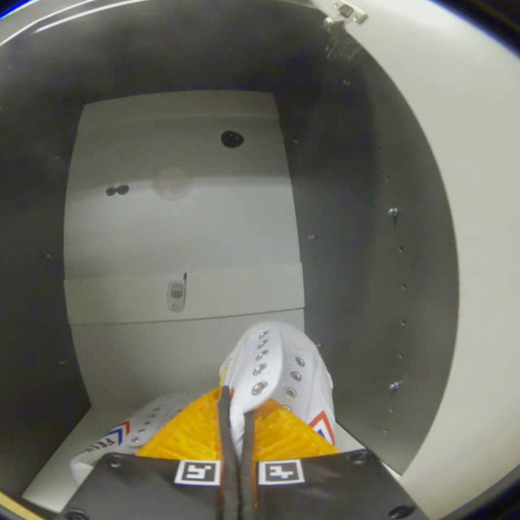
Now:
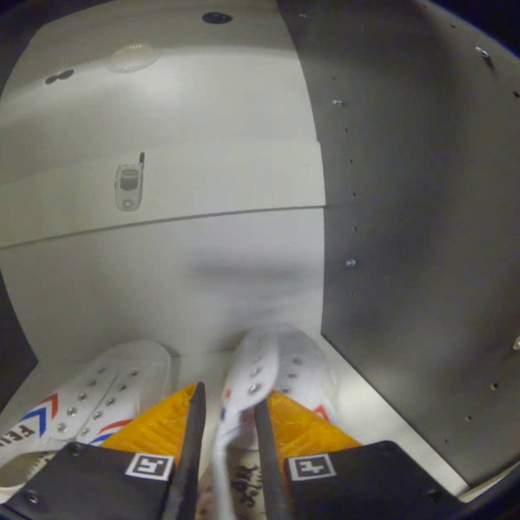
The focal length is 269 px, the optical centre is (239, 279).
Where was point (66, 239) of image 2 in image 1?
[130, 325]
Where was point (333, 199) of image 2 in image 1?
[308, 303]
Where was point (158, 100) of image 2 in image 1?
[194, 233]
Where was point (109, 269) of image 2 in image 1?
[161, 347]
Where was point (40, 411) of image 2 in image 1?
[118, 430]
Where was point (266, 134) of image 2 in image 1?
[265, 260]
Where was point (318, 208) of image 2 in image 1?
[300, 309]
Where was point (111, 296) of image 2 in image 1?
[160, 365]
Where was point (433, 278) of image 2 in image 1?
[356, 355]
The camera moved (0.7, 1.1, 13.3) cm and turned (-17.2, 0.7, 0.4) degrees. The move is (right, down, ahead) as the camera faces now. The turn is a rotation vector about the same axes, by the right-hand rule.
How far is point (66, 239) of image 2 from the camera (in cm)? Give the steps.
In image 1: (130, 325)
Lens distortion: too large to triangulate
Depth by eye ≈ 20.2 cm
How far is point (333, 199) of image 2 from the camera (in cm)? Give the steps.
In image 1: (308, 303)
Lens distortion: too large to triangulate
Depth by eye ≈ 21.5 cm
